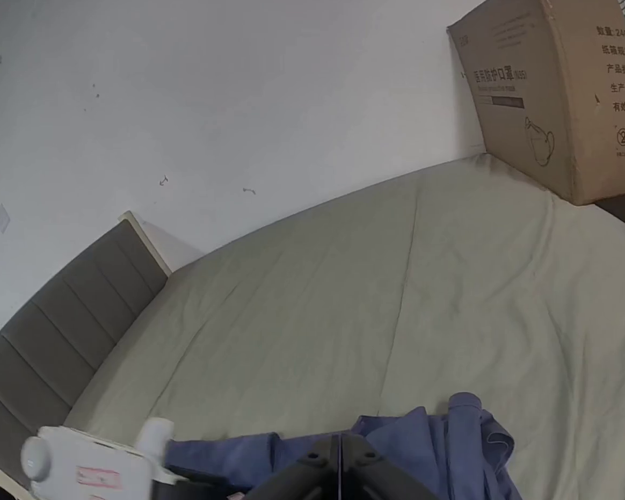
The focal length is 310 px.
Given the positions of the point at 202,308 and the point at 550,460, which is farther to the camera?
the point at 202,308

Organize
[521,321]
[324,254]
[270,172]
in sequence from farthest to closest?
1. [270,172]
2. [324,254]
3. [521,321]

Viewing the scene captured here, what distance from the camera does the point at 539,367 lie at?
26.1cm

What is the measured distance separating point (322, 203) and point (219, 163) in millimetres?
455

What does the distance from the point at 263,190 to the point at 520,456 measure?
1.191 metres

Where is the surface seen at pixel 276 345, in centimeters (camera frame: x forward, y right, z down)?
(51.4, -6.5, 16.5)

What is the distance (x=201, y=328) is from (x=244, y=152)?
0.735 m

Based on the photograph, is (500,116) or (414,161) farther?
(414,161)

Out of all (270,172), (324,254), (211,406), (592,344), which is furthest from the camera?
(270,172)

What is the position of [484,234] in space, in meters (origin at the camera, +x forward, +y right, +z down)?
(0.541, 0.334, -0.043)

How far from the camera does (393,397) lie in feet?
1.057

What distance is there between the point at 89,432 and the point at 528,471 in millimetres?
888

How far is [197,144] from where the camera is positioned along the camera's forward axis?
1171 millimetres

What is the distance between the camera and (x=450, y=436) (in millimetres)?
211

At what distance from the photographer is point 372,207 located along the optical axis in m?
0.923

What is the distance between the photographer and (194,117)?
111.9 cm

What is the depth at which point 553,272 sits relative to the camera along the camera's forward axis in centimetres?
37.3

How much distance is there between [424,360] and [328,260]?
0.401m

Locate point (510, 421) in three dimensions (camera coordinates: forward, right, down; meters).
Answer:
(0.228, 0.201, 0.165)

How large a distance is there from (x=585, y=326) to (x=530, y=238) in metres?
0.235

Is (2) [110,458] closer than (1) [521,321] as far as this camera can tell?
Yes

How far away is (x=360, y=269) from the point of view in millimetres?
616

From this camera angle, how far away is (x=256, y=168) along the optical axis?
119.3 centimetres
